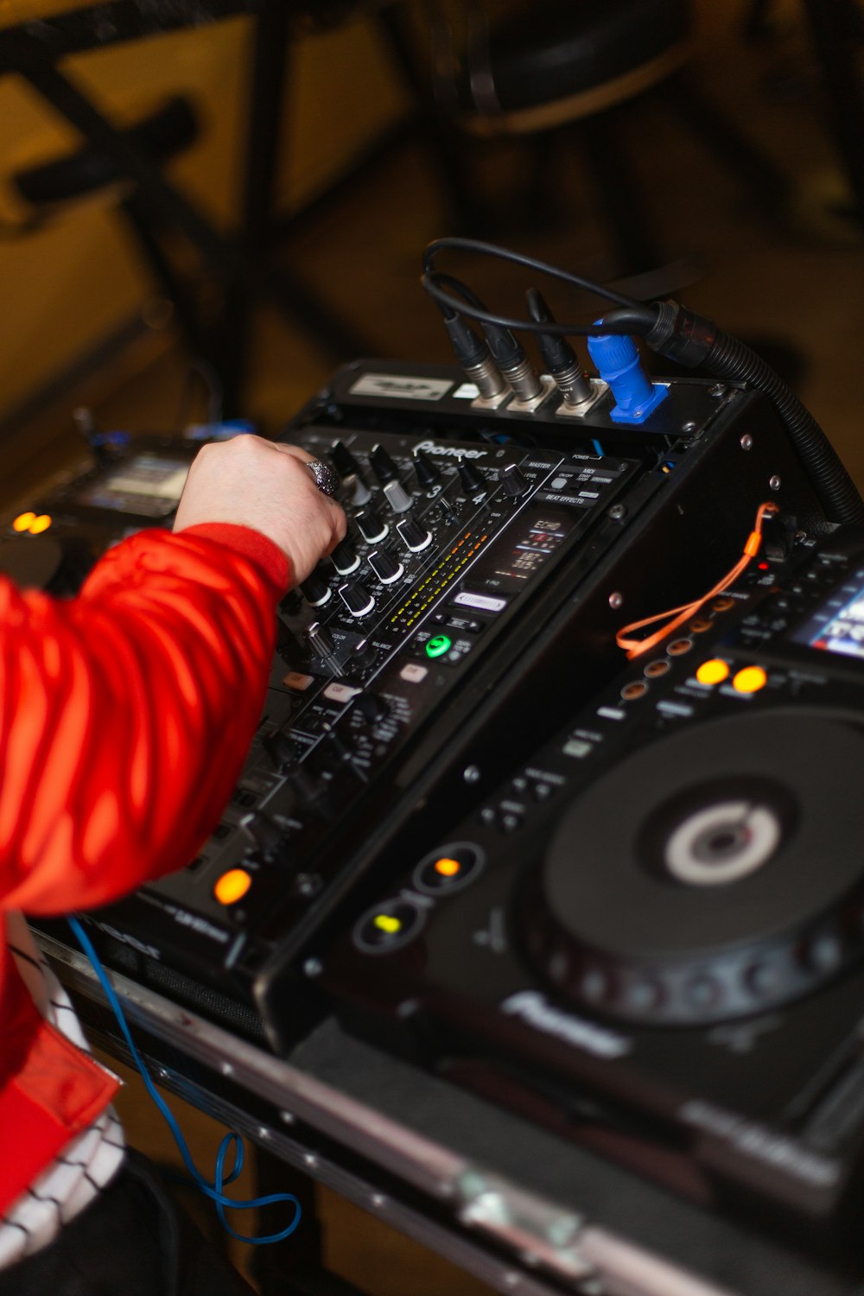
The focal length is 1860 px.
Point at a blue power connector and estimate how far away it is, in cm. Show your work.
Pixel: (625, 378)
Edges: (597, 320), (646, 417)
Size in the image = sqrt((646 - 597)^2 + (417 - 320)^2) = 109 px
Actual size: about 7.8 cm
Distance from the camera = focal length * actual size / size in the image = 1860 * 7.8 / 109 = 133.1 cm
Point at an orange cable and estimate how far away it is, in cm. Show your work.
Pixel: (695, 603)
Edges: (627, 653), (778, 511)
Size in the image = sqrt((778 - 627)^2 + (653 - 511)^2) = 207 px
Actual size: about 14.1 cm
Distance from the camera = focal length * actual size / size in the image = 1860 * 14.1 / 207 = 126.7 cm
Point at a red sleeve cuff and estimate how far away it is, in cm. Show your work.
Pixel: (248, 547)
Edges: (186, 526), (289, 570)
Size in the image = sqrt((289 - 186)^2 + (570 - 526)^2) = 112 px
Actual size: about 7.6 cm
Distance from the camera = focal length * actual size / size in the image = 1860 * 7.6 / 112 = 126.2 cm
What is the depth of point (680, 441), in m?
1.305
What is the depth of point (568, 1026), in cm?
100.3
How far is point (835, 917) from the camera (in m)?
0.980
